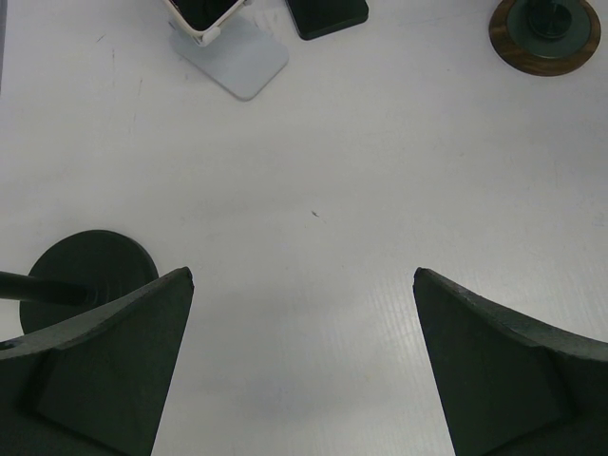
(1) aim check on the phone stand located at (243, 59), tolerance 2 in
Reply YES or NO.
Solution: NO.
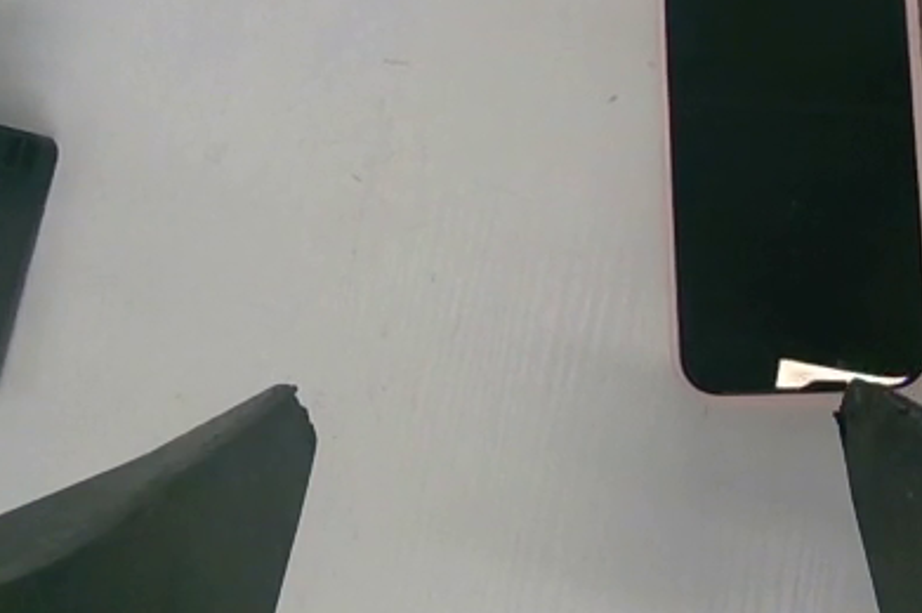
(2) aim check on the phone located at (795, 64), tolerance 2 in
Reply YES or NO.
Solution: NO.
